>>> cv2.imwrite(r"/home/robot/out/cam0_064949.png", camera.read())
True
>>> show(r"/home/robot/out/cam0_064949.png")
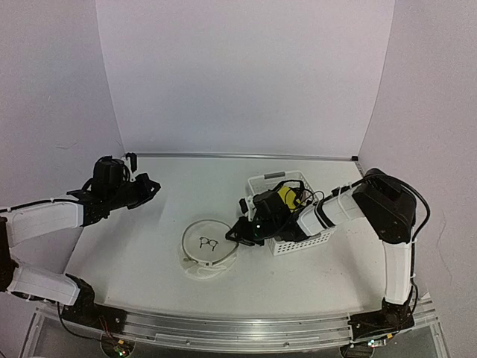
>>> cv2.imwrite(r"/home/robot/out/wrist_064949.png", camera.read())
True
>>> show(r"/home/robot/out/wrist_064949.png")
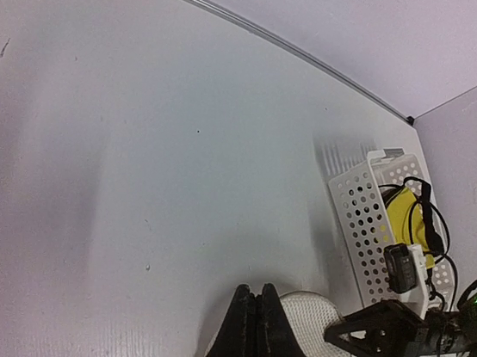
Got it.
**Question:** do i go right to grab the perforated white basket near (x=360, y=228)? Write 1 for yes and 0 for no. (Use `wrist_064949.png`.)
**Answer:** 1

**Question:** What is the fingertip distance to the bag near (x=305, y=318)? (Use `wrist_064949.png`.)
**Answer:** Distance is 8.6 inches.

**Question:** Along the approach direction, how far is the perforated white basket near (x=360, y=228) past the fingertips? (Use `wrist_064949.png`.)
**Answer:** 9.0 inches.

